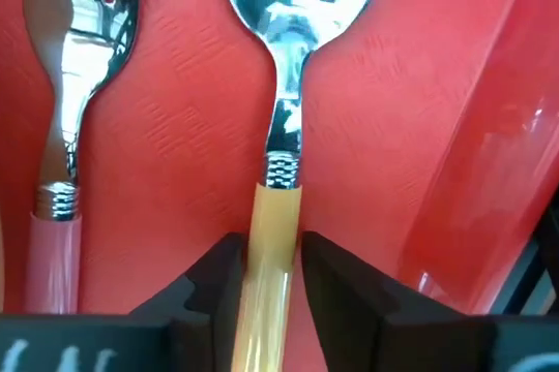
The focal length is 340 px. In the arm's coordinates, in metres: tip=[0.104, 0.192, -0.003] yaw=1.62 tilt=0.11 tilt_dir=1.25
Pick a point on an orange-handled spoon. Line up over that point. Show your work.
Orange-handled spoon: at (282, 123)
Going straight down, the gripper lands at: (270, 245)
Gap right in the image ≈ 0.001 m
Gap up in the image ≈ 0.041 m
Image right, in the arm's axes = (cos(yaw), sin(yaw)) = (cos(1.62), sin(1.62)) = (-0.049, 0.999)
Image up, in the arm's axes = (-sin(yaw), cos(yaw)) = (-0.999, -0.049)
Move = gap right × image right + gap up × image up = 0.001 × (-0.049, 0.999) + 0.041 × (-0.999, -0.049) = (-0.041, -0.001) m
Target = tip + move = (0.104, 0.192) + (-0.041, -0.001) = (0.063, 0.191) m
Length of the move = √((-0.041)² + (-0.001)²) = 0.041 m
Lined up before the move (within 0.02 m)? 0.041 ≥ 0.02, so no
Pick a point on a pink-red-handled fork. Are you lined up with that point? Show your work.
Pink-red-handled fork: at (59, 248)
Going straight down, the gripper lands at: (270, 245)
Gap right in the image ≈ -0.061 m
Gap up in the image ≈ 0.009 m
Image right, in the arm's axes = (cos(yaw), sin(yaw)) = (cos(1.62), sin(1.62)) = (-0.049, 0.999)
Image up, in the arm's axes = (-sin(yaw), cos(yaw)) = (-0.999, -0.049)
Move = gap right × image right + gap up × image up = -0.061 × (-0.049, 0.999) + 0.009 × (-0.999, -0.049) = (-0.006, -0.061) m
Target = tip + move = (0.104, 0.192) + (-0.006, -0.061) = (0.098, 0.131) m
Length of the move = √((-0.006)² + (-0.061)²) = 0.061 m
Lined up (within 0.02 m)? 0.061 ≥ 0.02, so no
